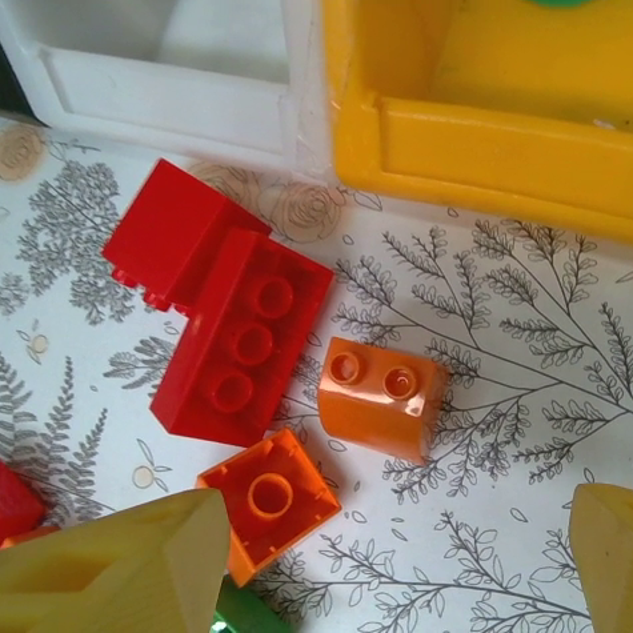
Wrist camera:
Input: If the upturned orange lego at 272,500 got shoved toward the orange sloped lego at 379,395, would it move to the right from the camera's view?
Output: yes
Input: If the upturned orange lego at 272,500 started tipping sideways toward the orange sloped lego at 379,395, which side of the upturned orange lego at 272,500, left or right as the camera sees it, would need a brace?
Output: right
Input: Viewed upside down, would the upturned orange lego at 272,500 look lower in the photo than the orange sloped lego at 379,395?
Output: no
